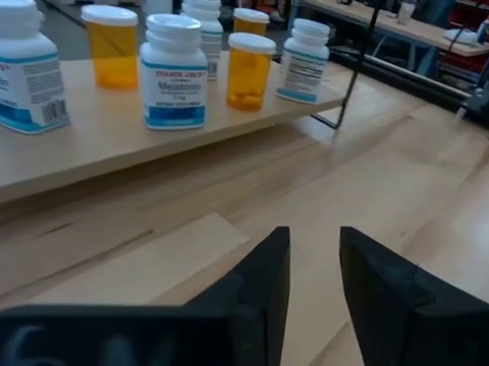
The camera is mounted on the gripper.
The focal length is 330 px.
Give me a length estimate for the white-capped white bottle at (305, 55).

about 8.6 centimeters

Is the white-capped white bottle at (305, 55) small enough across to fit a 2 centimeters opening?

no

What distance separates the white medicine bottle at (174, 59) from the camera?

about 24.8 centimeters

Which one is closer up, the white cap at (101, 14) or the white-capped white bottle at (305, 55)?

the white cap

